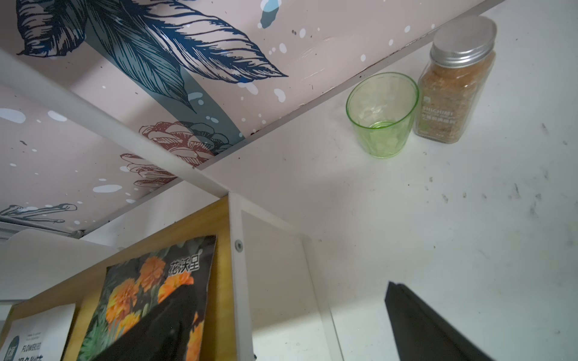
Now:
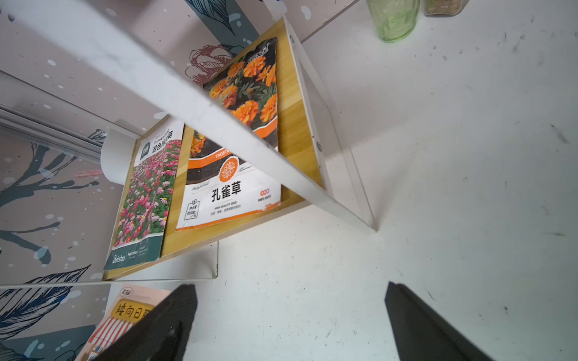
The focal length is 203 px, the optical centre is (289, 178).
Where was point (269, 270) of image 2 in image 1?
out of view
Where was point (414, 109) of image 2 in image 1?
[414, 266]
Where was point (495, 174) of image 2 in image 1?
out of view
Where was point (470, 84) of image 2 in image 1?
[483, 248]
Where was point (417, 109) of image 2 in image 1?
[418, 267]
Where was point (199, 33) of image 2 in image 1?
[151, 110]
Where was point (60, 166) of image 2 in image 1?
out of view
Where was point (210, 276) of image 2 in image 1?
out of view
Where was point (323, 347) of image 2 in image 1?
out of view
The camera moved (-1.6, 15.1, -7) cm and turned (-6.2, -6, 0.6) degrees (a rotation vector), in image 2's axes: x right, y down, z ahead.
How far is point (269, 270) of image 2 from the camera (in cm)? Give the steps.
Same point in image 1: out of view, so can't triangulate
Depth ≈ 31.1 cm
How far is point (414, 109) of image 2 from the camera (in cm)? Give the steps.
Same point in image 1: (414, 266)
Lens distortion: small, but non-square pixels can throw off triangulation
Depth ≈ 27.8 cm
